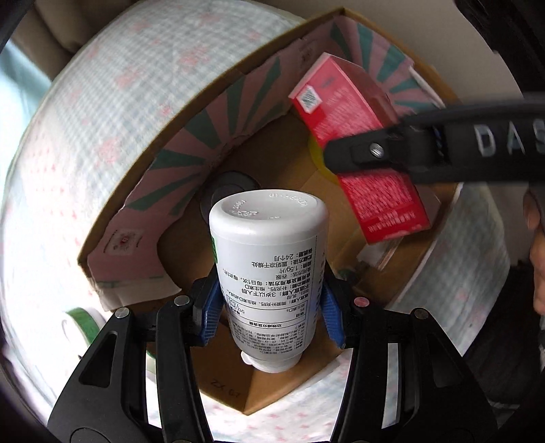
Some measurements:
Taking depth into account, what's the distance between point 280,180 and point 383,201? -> 13.0 cm
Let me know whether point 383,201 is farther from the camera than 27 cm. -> no
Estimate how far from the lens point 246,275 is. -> 7.8 cm
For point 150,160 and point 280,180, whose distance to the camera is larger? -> point 280,180
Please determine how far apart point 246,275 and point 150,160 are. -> 11.1 cm
